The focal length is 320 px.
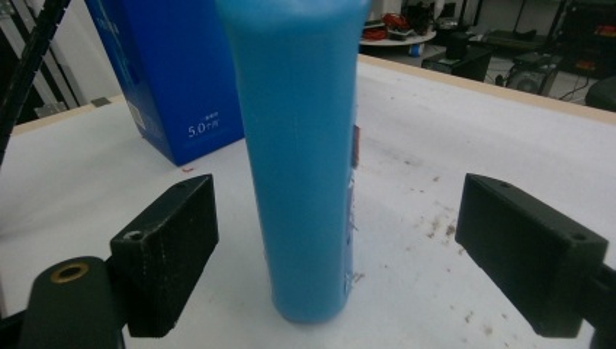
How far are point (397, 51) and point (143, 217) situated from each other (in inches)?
110.69

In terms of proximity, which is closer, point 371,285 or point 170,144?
point 371,285

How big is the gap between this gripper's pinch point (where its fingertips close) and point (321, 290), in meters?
0.059

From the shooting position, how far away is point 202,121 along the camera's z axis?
0.295 m

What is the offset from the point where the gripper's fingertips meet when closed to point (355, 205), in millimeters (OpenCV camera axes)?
(29, 16, 136)

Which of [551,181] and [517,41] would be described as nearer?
[551,181]

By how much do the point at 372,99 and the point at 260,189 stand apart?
321 mm

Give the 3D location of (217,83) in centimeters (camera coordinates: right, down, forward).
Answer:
(-8.2, -8.4, 28.9)

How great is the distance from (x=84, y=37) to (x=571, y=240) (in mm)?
1795

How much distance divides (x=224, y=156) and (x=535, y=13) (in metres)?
3.113

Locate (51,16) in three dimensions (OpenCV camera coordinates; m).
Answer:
(-0.157, -0.098, 0.193)

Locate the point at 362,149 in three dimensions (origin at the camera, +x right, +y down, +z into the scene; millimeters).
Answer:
(55, -26, 314)

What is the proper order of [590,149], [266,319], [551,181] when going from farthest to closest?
[590,149] → [551,181] → [266,319]

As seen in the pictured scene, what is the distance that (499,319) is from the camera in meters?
0.171

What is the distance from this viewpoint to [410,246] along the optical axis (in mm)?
214

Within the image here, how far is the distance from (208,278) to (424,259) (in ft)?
0.458

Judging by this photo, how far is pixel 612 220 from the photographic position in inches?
8.91

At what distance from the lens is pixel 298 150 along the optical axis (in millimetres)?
107

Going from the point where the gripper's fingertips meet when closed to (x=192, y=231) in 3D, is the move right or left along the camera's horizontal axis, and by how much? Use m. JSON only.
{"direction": "left", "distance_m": 0.039}

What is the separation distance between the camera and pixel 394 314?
0.176 metres

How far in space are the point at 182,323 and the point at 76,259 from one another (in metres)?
0.132

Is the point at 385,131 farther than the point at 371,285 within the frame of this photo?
Yes

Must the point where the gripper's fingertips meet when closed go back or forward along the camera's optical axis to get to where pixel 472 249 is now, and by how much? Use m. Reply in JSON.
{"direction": "back", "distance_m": 0.019}

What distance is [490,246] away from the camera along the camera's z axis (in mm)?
86

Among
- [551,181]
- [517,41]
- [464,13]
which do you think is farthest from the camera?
[464,13]

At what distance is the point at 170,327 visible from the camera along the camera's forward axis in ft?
0.232

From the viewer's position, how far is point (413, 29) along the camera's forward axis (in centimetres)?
258.4
